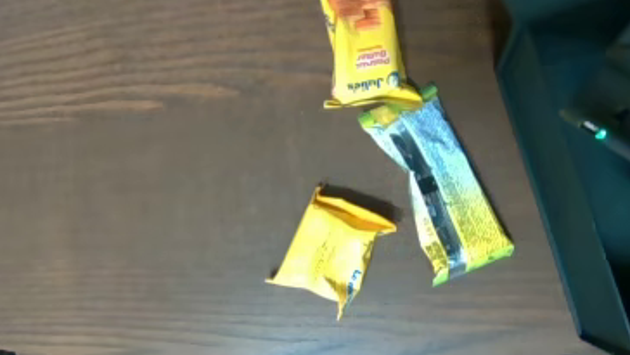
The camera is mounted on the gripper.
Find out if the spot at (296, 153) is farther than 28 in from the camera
no
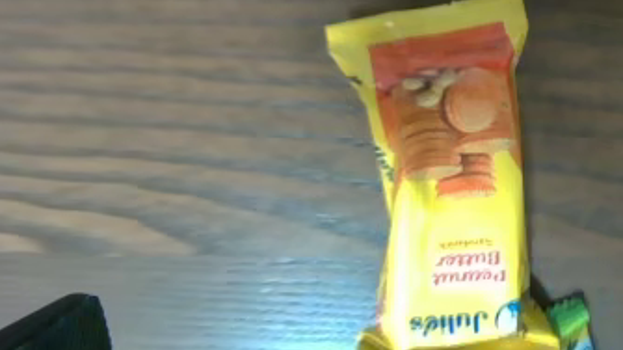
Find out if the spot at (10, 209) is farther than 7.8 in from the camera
yes
